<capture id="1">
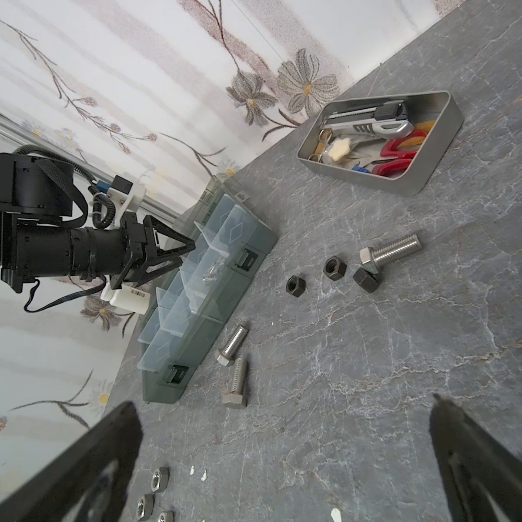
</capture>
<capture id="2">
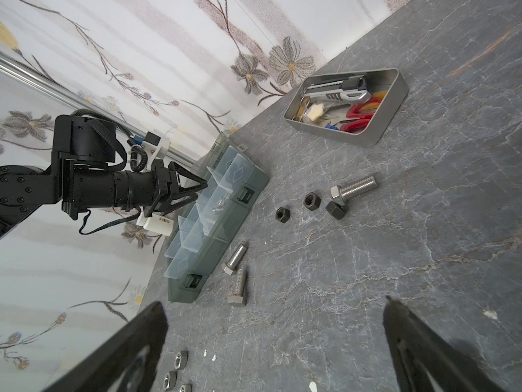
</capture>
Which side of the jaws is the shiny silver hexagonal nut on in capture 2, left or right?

left

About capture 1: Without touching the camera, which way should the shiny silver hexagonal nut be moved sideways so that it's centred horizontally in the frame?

right

